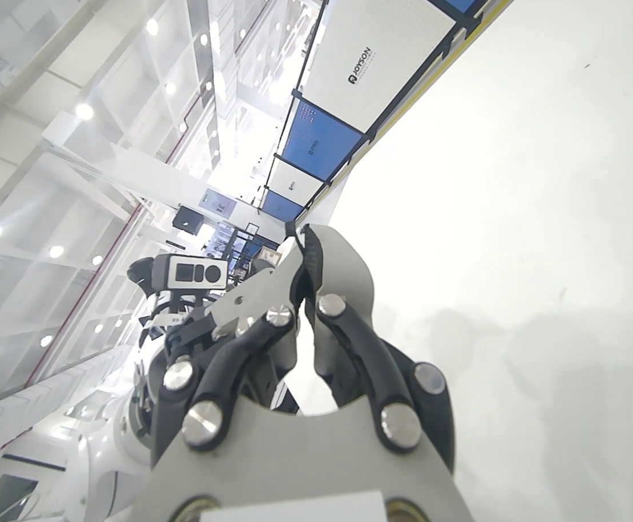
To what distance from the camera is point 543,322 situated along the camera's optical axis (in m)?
0.151

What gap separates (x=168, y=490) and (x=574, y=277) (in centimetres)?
19.9

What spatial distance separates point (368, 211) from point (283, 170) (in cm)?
395.9

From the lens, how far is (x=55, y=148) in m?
3.503

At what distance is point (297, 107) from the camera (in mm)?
2963

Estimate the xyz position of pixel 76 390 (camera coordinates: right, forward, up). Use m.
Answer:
(-4.716, 5.092, -2.537)

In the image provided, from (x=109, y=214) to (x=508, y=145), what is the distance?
643.0cm

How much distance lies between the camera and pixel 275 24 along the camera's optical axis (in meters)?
5.256

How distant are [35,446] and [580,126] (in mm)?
6825

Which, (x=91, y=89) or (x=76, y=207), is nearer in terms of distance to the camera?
(x=91, y=89)

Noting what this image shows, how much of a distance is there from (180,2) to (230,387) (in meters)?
6.540

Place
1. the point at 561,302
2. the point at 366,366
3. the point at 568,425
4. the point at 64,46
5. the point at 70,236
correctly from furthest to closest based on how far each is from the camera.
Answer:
the point at 70,236 → the point at 64,46 → the point at 561,302 → the point at 568,425 → the point at 366,366

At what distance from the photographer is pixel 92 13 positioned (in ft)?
11.288

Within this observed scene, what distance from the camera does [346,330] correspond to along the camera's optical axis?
8.2 cm

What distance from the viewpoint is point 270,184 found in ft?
15.038

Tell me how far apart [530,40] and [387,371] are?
371 millimetres

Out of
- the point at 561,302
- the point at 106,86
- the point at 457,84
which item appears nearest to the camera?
the point at 561,302

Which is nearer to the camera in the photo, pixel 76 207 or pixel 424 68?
pixel 424 68

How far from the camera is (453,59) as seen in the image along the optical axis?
187.9 centimetres

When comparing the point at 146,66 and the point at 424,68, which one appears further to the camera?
the point at 146,66

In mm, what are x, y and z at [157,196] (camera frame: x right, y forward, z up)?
(-2738, 4361, 1146)

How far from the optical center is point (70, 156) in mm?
3656

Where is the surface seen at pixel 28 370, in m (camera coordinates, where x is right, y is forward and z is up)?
(-5.131, 4.547, -1.937)
